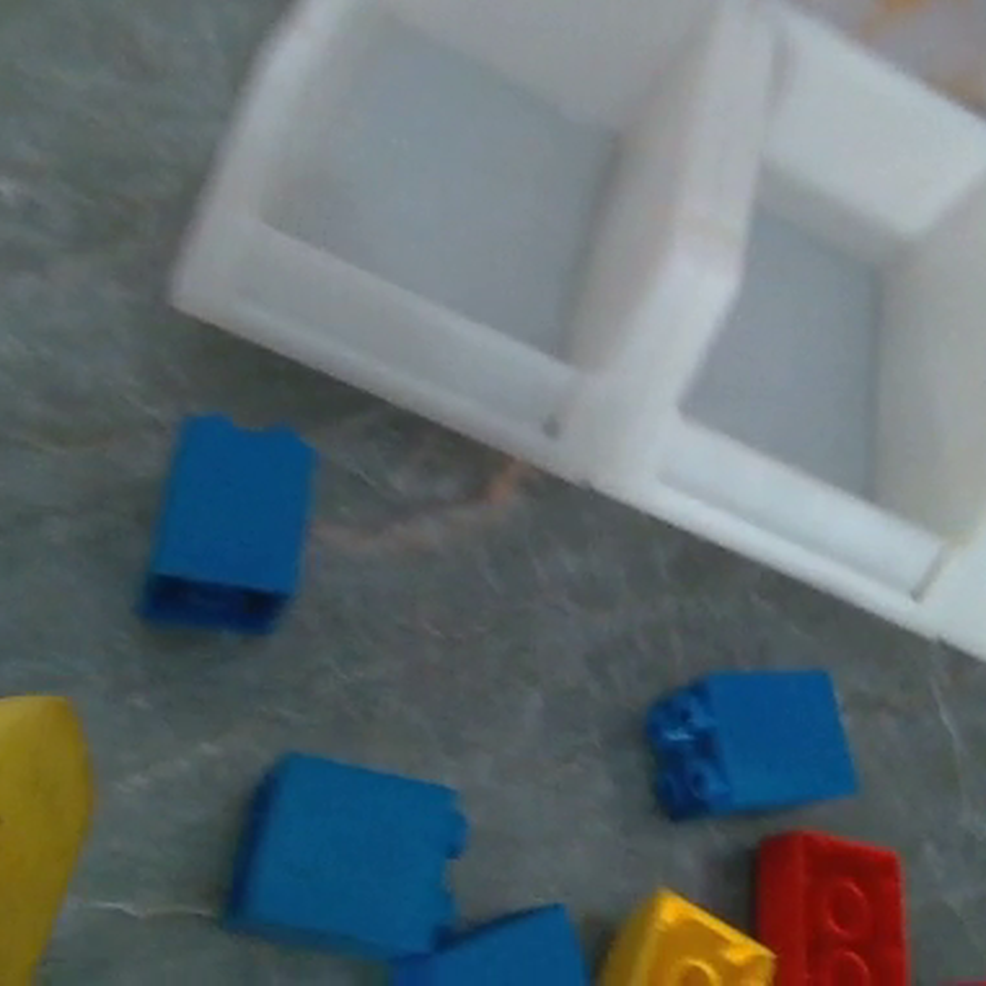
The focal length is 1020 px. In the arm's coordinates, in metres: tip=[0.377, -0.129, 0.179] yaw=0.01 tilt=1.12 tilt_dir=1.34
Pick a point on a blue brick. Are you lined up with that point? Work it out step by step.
Blue brick: pixel (348, 850)
Spot straight below the gripper: (260, 913)
Error right in the image ~ 0.015 m
Error up in the image ~ 0.012 m
Image right, in the arm's axes = (cos(yaw), sin(yaw)) = (cos(0.01), sin(0.01)) = (1.000, 0.010)
Image up, in the arm's axes = (-sin(yaw), cos(yaw)) = (-0.010, 1.000)
Move = error right * image right + error up * image up = 0.015 * (1.000, 0.010) + 0.012 * (-0.010, 1.000) = (0.015, 0.012) m
Target = tip + move = (0.377, -0.129) + (0.015, 0.012) = (0.392, -0.117) m
Distance to move = sqrt(0.015**2 + 0.012**2) = 0.019 m
Lined up (within 0.02 m)? 0.019 < 0.02, so yes
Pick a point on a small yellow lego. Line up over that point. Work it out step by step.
Small yellow lego: pixel (671, 945)
Spot straight below the gripper: (260, 913)
Error right in the image ~ 0.095 m
Error up in the image ~ -0.001 m
Image right, in the arm's axes = (cos(yaw), sin(yaw)) = (cos(0.01), sin(0.01)) = (1.000, 0.010)
Image up, in the arm's axes = (-sin(yaw), cos(yaw)) = (-0.010, 1.000)
Move = error right * image right + error up * image up = 0.095 * (1.000, 0.010) + (-0.001) * (-0.010, 1.000) = (0.095, 0.000) m
Target = tip + move = (0.377, -0.129) + (0.095, 0.000) = (0.472, -0.129) m
Distance to move = sqrt(0.095**2 + 0.000**2) = 0.095 m
Lined up to begin with (within 0.02 m)? 0.095 >= 0.02, so no
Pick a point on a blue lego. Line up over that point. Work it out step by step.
Blue lego: pixel (746, 741)
Spot straight below the gripper: (260, 913)
Error right in the image ~ 0.114 m
Error up in the image ~ 0.045 m
Image right, in the arm's axes = (cos(yaw), sin(yaw)) = (cos(0.01), sin(0.01)) = (1.000, 0.010)
Image up, in the arm's axes = (-sin(yaw), cos(yaw)) = (-0.010, 1.000)
Move = error right * image right + error up * image up = 0.114 * (1.000, 0.010) + 0.045 * (-0.010, 1.000) = (0.114, 0.046) m
Target = tip + move = (0.377, -0.129) + (0.114, 0.046) = (0.491, -0.083) m
Distance to move = sqrt(0.114**2 + 0.046**2) = 0.123 m
Lined up to begin with (within 0.02 m)? 0.123 >= 0.02, so no
